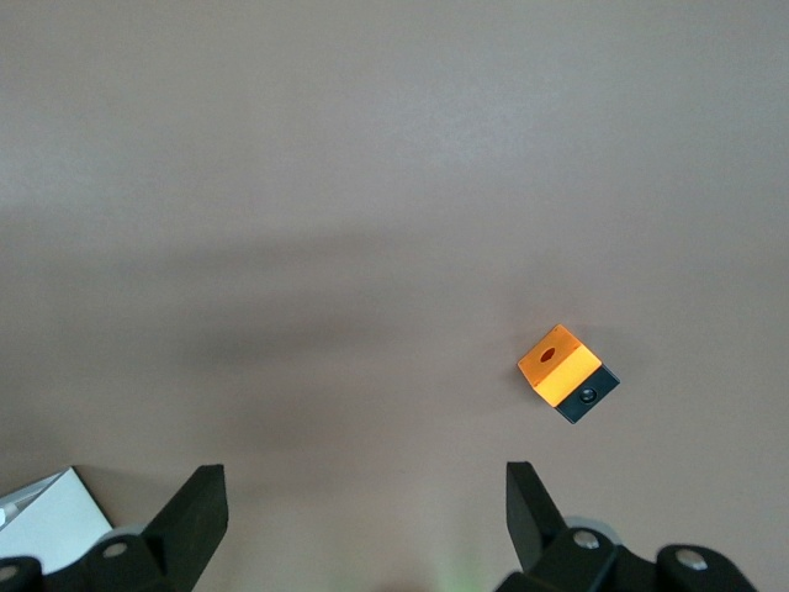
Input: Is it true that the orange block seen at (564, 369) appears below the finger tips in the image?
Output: no
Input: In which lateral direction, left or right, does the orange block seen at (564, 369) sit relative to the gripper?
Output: right
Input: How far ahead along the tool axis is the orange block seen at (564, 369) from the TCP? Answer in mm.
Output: about 339 mm
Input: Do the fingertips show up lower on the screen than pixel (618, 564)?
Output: no
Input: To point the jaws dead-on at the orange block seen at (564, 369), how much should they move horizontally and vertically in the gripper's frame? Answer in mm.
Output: right 192 mm / down 56 mm
